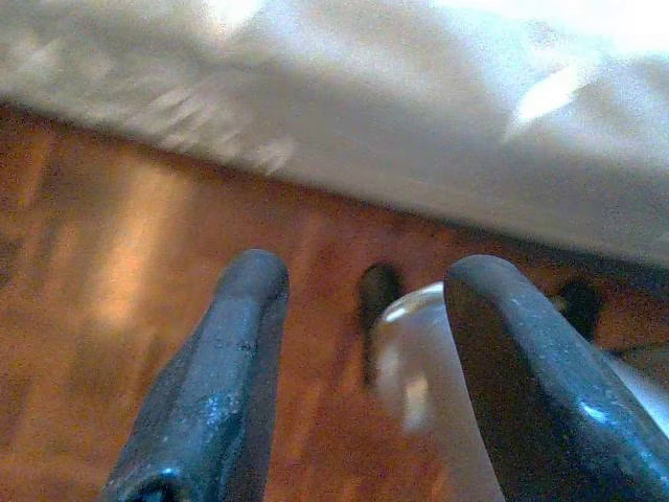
**Which of point <405, 48> or point <238, 97> is the shorter distance from the camera? Format: JSON**
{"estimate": "point <405, 48>"}

**Quick one: depth of point <567, 93>, in millimetres? No need to be exact. Format: JSON**
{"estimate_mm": 240}

**Work out how far point <429, 107> is from the camera's viewpoint. I need it in millimetres. No need to be exact. Format: JSON**
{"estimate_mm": 262}

**Which one's nearer, point <150, 47> or point <511, 298>? Format: JSON**
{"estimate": "point <511, 298>"}

**I'd like the distance from the camera to point <523, 66>. I need it in millimetres. No need to be exact. Format: JSON**
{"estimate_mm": 237}

**So how far is point <511, 298> from point <523, 66>, in millimetres? No need to be exact. Format: JSON**
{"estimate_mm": 211}

**In three-dimensional space, how far apart are point <238, 97> and point <405, 48>, in millimetres? No need to be exact. Format: JSON**
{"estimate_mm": 131}

**Next, the distance between point <429, 107> and point <567, 93>. I need it in millimetres. No need to be exact. Format: JSON**
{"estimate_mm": 78}

